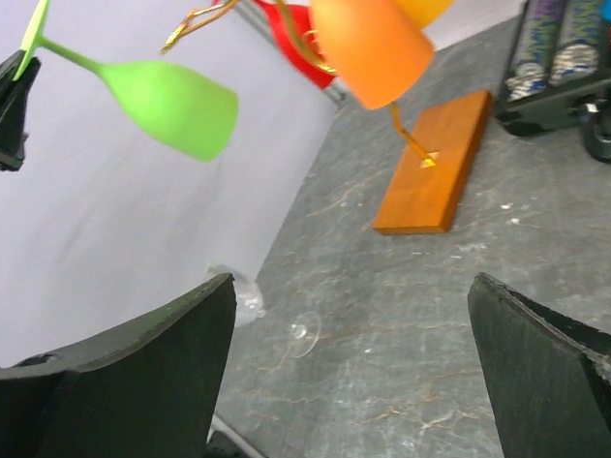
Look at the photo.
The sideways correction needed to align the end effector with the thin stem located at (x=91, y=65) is 233 millimetres to the left.
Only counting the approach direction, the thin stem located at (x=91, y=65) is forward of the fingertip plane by 265 millimetres.
